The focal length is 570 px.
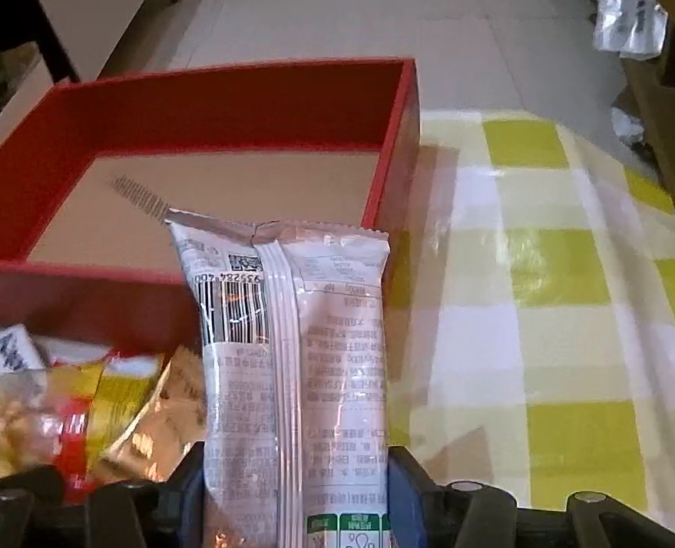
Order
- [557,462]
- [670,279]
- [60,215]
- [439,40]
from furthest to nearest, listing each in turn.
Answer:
[439,40], [60,215], [670,279], [557,462]

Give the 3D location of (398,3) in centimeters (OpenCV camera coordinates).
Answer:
(13.3, -55.9, 108.2)

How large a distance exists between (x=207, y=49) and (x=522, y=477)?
3.472 ft

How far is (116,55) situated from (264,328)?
47.94 inches

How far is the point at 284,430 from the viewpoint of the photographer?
120mm

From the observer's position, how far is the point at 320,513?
11.6 centimetres

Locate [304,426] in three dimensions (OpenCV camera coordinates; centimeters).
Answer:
(-0.7, 3.3, 12.2)

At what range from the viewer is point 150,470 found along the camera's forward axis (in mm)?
239

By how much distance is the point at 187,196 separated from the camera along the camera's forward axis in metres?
0.38

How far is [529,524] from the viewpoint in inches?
3.26

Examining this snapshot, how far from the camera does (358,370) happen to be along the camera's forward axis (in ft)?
0.43

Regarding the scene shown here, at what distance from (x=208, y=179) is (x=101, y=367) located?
161 mm

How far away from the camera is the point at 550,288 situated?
291 mm

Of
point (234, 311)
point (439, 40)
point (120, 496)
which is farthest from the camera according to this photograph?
point (439, 40)

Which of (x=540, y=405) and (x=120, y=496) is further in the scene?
(x=540, y=405)

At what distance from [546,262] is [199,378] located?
195 millimetres

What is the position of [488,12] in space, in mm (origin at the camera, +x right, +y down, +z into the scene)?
(300, -517, 1018)

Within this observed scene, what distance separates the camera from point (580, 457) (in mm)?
231

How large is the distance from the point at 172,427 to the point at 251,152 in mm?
219

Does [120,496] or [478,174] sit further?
[478,174]

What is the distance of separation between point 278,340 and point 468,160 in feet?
0.89

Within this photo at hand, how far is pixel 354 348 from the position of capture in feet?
0.43

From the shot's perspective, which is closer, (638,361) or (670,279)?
(638,361)
